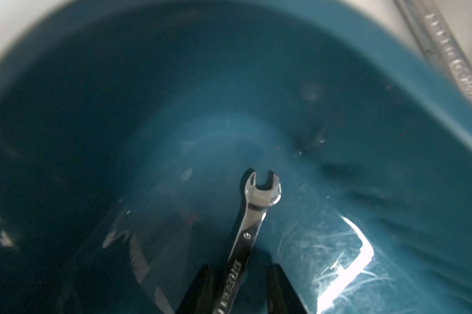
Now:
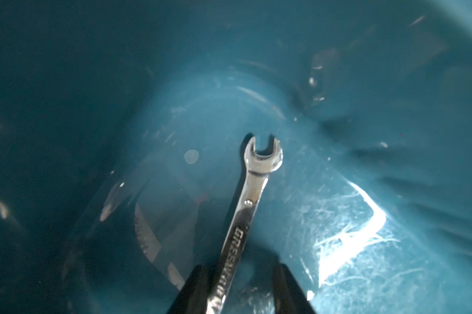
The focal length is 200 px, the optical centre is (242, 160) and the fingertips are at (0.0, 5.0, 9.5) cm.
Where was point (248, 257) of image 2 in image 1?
[246, 292]
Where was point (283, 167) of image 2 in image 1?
[282, 202]
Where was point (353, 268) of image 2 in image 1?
[350, 306]
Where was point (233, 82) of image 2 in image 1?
[238, 121]
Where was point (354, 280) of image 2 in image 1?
out of view
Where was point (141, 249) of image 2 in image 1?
[134, 275]
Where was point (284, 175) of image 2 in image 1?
[285, 210]
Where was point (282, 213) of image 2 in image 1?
[282, 247]
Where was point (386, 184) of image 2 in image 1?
[381, 224]
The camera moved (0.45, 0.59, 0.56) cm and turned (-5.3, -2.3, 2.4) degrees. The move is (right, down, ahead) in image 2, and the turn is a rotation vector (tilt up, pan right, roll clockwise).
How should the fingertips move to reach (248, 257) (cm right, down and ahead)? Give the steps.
In image 1: (246, 292)
Lens distortion: small
Without the rotation = (246, 292) rotated by (5.3, 2.3, -2.4) degrees = (258, 267)
Parallax in x = 258 - 248 = 10 px
Pixels from centre = 258 - 242 = 16 px
Depth = (focal length × move right - pixels from centre × move ahead) / parallax = (200 × 0.45 - 16 × 0.56) / 10 = (90 - 8.96) / 10 = 81.04 / 10 = 8.1 cm
Right of the camera ≈ 0.3 cm
Down from the camera ≈ 3.7 cm
Offset = (right, down, depth) - fingertips = (0.3, 3.7, 8.1) - (0.0, 5.0, 9.5) = (0.3, -1.3, -1.4) cm
Between the fingers? no
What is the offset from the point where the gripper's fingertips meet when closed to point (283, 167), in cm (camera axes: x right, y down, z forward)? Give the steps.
In image 1: (282, 202)
Lens distortion: small, but non-square pixels can throw off triangulation
Estimated depth ≈ 8.5 cm
Right of the camera = (x - centre x) × depth / focal length = (283 - 242) × 8.5 / 200 = 1.7 cm
Down from the camera = (y - centre y) × depth / focal length = (167 - 160) × 8.5 / 200 = 0.3 cm
Offset = (right, down, depth) - fingertips = (1.7, 0.3, 8.5) - (0.0, 5.0, 9.5) = (1.7, -4.7, -1.0) cm
Between the fingers? no
